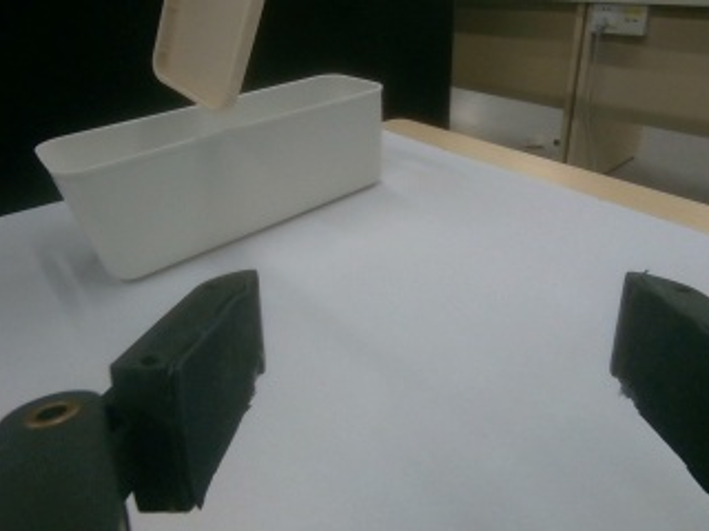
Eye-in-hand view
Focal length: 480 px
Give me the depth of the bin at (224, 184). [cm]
The bin at (224, 184) sits about 38.9cm away.
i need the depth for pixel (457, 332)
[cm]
Maybe 29.5cm.
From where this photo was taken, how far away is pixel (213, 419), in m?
It's 0.078m away.
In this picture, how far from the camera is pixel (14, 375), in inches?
Pixel (14, 375) sits about 12.2in away.
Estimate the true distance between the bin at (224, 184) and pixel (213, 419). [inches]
It's about 13.1in.
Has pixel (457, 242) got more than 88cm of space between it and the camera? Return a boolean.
false
